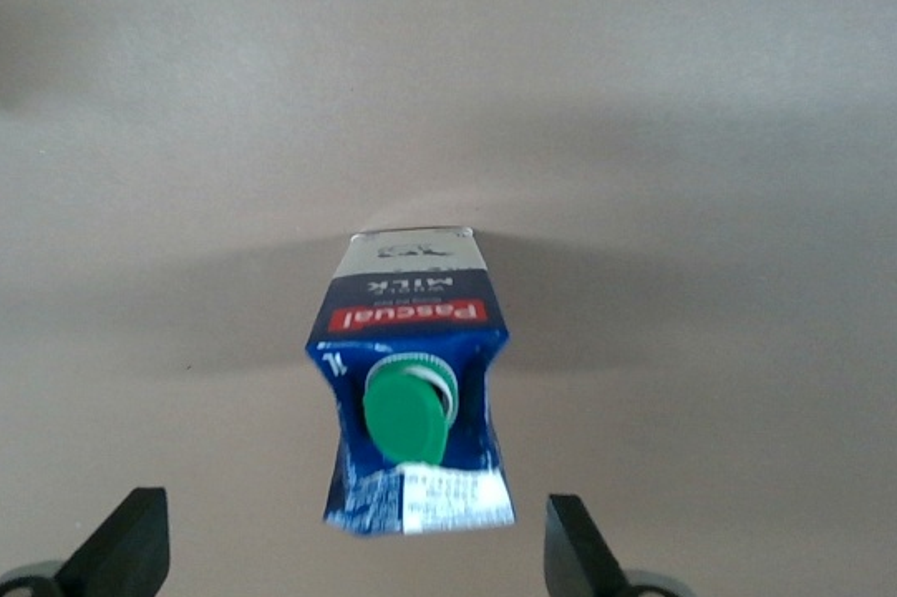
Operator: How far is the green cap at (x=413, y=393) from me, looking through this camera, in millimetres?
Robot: around 207 millimetres
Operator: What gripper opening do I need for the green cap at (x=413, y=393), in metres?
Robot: around 0.031 metres
